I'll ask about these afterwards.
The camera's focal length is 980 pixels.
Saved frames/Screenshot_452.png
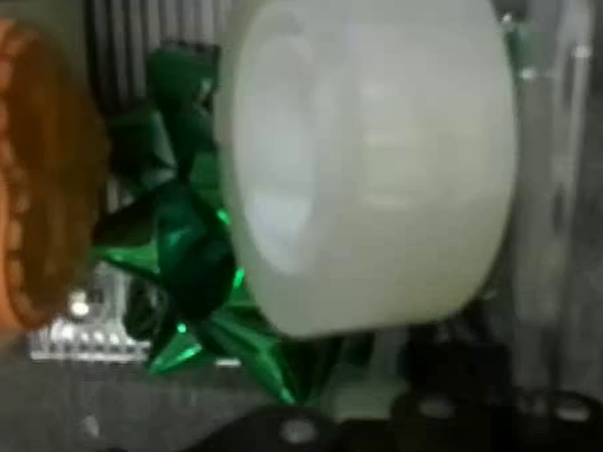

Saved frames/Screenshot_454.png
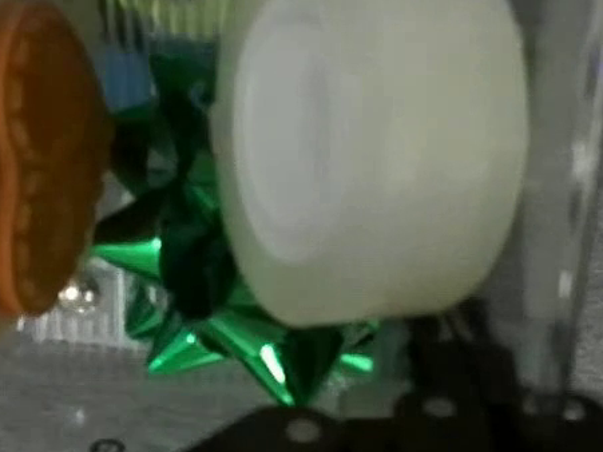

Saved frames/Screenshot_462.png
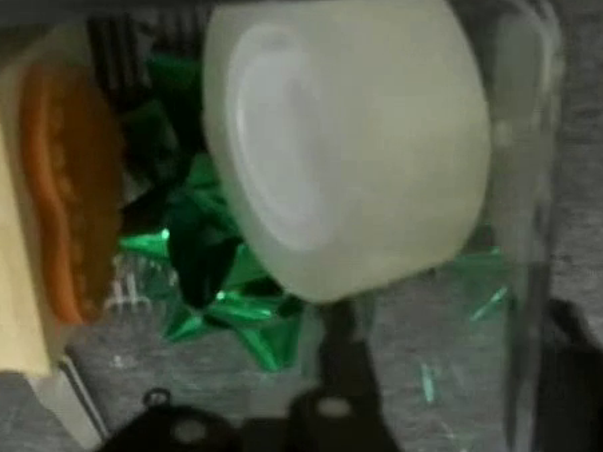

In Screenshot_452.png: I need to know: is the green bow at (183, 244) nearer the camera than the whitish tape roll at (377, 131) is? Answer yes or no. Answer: No.
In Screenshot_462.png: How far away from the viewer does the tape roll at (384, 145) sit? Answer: About 0.141 m.
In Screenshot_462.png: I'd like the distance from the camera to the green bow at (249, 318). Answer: About 0.204 m.
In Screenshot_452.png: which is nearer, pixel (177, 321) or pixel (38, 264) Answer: Pixel (38, 264).
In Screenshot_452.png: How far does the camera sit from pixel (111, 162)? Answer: About 0.178 m.
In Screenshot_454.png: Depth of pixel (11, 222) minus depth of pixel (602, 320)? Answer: About -0.136 m.
